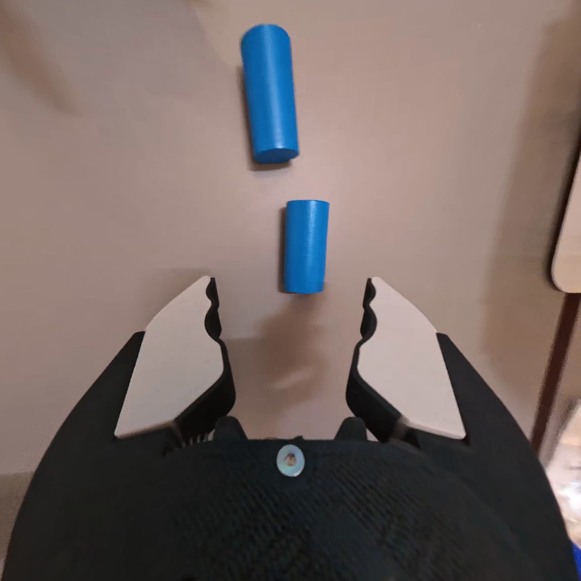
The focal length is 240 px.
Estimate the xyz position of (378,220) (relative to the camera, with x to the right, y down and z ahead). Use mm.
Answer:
(69, -55, 193)

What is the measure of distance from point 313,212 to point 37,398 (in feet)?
0.782

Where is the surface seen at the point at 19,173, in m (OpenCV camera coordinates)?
(-0.166, -0.071, 0.149)

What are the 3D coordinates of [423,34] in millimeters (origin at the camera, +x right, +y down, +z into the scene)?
(93, -178, 169)

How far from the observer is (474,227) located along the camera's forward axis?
0.678 feet

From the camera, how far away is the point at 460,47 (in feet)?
0.573

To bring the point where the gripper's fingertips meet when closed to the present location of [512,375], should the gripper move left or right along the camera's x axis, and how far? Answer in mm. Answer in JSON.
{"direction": "right", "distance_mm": 227}

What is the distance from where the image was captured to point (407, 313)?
97mm

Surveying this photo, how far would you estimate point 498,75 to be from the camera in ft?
0.600

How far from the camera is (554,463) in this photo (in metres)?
0.285

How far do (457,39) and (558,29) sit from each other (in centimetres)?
8.4

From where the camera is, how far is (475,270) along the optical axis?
8.51 inches

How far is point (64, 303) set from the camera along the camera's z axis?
6.63 inches

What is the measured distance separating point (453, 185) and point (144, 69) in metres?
0.231

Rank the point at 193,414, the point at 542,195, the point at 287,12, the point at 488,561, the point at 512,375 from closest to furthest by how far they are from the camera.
the point at 488,561 < the point at 193,414 < the point at 287,12 < the point at 542,195 < the point at 512,375

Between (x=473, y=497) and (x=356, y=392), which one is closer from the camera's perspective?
(x=473, y=497)

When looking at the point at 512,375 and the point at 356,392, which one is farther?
the point at 512,375

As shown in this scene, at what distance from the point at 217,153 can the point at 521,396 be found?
1.212ft

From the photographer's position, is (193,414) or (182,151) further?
(182,151)

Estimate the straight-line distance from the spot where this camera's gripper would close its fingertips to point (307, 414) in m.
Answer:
0.142

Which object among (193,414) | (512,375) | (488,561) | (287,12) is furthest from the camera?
(512,375)

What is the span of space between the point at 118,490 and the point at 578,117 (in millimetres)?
360

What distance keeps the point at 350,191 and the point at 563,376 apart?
1.011ft

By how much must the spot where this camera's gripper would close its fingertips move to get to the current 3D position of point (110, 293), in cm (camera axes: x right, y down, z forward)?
(-12.7, 0.9, 2.7)

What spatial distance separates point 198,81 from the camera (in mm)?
154

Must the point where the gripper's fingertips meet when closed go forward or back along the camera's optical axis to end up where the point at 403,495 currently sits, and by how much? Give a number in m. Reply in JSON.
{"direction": "back", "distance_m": 0.100}

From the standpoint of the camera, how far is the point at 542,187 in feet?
0.685
